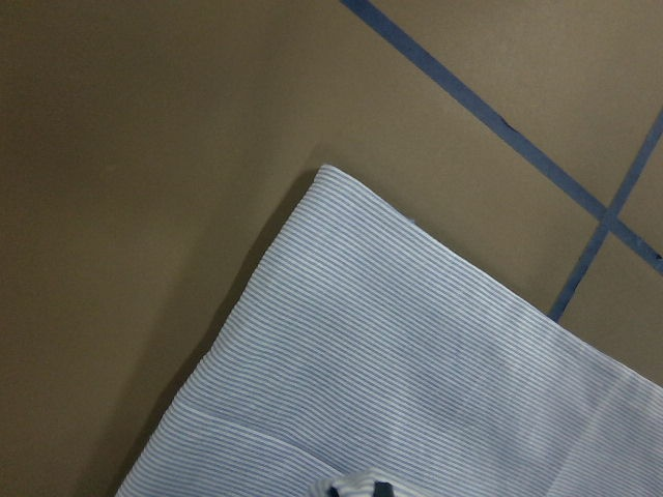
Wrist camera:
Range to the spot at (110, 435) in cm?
22.9cm.

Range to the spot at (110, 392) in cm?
22.8cm.

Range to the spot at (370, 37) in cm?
24.8cm.

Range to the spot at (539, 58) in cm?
27.9cm.

